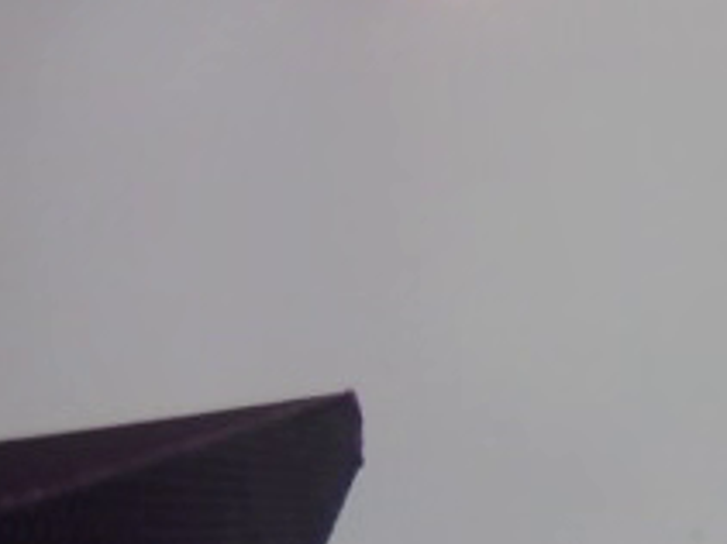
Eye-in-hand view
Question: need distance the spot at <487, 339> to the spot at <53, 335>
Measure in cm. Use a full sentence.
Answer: The 3D distance between the spot at <487, 339> and the spot at <53, 335> comes to 13.3 cm.

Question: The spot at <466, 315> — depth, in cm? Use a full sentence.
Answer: The spot at <466, 315> has a depth from the camera of 21.3 cm.

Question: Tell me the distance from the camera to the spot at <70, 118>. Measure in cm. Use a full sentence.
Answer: The camera is separated from the spot at <70, 118> by 24.5 cm.

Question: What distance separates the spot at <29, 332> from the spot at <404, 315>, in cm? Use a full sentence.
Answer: The estimated distance from the spot at <404, 315> to the spot at <29, 332> is 12.0 cm.

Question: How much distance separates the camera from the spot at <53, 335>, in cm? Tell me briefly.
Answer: The depth at the spot at <53, 335> is 23.1 cm.

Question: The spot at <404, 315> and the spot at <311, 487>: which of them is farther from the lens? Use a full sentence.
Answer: Comparing the spot at <311, 487> and the spot at <404, 315>, the more distant object is the spot at <404, 315>.

